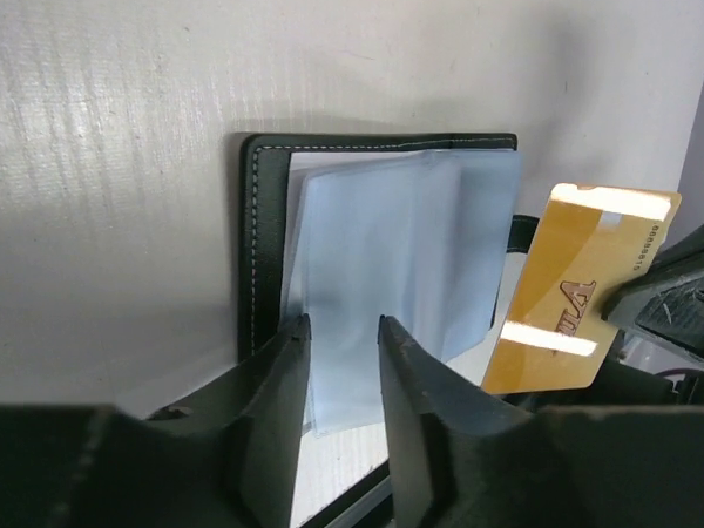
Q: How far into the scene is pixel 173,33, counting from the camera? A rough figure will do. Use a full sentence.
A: In this image, the depth of pixel 173,33 is roughly 10 cm.
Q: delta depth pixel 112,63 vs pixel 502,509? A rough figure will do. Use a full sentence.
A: From the viewpoint, pixel 112,63 is farther than pixel 502,509 by approximately 5 cm.
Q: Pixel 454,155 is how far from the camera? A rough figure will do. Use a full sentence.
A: The z-distance from the camera to pixel 454,155 is 17 cm.
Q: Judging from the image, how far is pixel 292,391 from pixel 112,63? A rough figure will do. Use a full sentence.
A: The distance separating pixel 292,391 and pixel 112,63 is roughly 8 cm.
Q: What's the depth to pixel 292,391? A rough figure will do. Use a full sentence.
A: Pixel 292,391 lies at roughly 10 cm from the camera.
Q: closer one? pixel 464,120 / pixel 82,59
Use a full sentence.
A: Pixel 464,120 and pixel 82,59 differ in depth, and the closer of them is pixel 82,59.
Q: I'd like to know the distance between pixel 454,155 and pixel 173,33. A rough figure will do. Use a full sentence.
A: The estimated distance from pixel 173,33 to pixel 454,155 is 10 cm.
